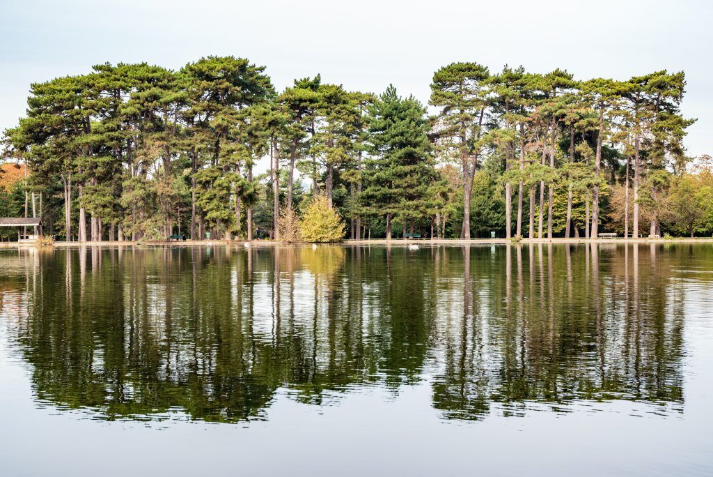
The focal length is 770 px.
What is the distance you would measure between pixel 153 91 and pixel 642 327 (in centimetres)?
6854

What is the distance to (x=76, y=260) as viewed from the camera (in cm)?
4994

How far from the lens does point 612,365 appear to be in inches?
537

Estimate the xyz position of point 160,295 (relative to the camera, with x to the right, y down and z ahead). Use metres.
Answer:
(-6.60, 1.91, 25.78)

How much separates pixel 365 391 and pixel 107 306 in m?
13.2

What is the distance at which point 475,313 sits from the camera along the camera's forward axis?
2059cm

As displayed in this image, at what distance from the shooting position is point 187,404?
11.4 meters

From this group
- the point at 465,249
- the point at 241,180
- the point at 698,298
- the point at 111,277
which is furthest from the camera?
the point at 241,180

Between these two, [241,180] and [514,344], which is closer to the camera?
[514,344]

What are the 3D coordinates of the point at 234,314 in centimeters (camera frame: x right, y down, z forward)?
(-328, 206, 2070)

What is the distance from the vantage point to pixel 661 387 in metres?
12.2

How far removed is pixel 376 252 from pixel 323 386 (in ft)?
148

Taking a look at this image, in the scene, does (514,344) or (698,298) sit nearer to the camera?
(514,344)

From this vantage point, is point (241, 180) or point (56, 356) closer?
point (56, 356)

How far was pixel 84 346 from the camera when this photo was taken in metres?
16.0

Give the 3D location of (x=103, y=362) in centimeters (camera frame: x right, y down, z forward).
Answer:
(-474, 231, 1434)

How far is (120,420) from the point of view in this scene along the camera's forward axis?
420 inches

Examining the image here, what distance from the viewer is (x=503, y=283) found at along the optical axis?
29516mm

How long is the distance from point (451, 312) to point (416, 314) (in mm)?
1069

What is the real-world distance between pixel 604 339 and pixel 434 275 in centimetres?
1730

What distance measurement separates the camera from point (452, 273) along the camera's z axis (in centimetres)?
3450

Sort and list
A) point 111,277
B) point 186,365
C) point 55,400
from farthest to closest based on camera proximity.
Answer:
point 111,277 > point 186,365 > point 55,400

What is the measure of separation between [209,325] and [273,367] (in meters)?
5.38
